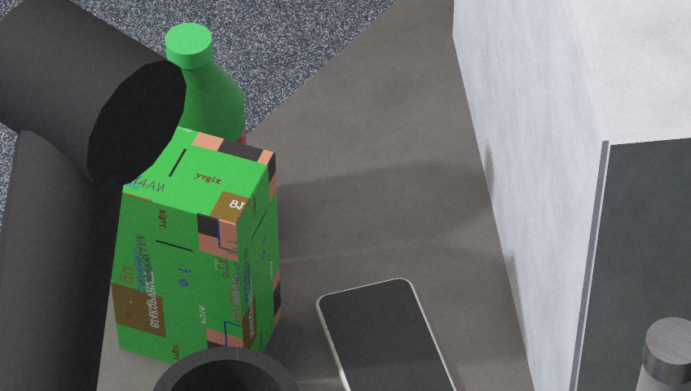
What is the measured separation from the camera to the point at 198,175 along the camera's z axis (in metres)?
1.289

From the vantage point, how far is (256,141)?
1537 mm

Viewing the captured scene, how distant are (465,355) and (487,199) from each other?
5.70 inches

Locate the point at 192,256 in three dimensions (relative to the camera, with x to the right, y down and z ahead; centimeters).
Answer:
(-9.6, 3.8, 130.0)

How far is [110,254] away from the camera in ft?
3.092

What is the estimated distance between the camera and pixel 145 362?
1.398 m

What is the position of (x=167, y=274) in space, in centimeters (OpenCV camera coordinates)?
(-11.4, 5.1, 132.3)

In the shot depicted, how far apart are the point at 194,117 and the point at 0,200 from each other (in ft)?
4.254

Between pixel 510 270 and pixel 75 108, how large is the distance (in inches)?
23.13

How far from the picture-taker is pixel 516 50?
1.332 meters

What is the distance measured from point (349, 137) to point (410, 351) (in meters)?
0.212

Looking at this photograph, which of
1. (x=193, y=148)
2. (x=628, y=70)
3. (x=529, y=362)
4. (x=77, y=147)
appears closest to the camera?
(x=77, y=147)

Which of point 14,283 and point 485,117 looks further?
point 485,117

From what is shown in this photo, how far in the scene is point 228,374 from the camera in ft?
4.431

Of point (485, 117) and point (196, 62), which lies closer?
point (196, 62)

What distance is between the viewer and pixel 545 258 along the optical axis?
1295 mm

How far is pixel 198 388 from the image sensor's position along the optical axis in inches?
53.26
